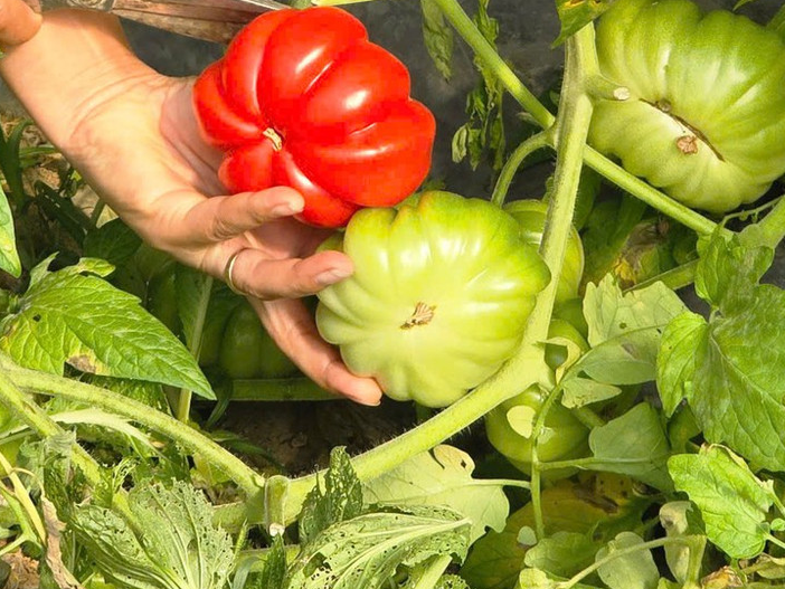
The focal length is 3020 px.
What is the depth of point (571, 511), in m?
1.209
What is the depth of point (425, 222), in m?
1.166
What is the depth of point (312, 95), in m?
1.169
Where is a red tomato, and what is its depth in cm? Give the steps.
Location: (315, 115)
Edges: (215, 64), (425, 172)
Apparent size = sqrt((425 - 215)^2 + (172 - 64)^2) = 236 px
True size: about 9.3 cm
Depth = focal length * true size / apparent size = 3020 * 9.3 / 236 = 119.0 cm
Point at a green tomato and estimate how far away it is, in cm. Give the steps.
Location: (432, 295)
Edges: (343, 355), (522, 235)
Apparent size = sqrt((522 - 343)^2 + (355 - 235)^2) = 216 px
True size: about 8.3 cm
Depth = focal length * true size / apparent size = 3020 * 8.3 / 216 = 116.0 cm
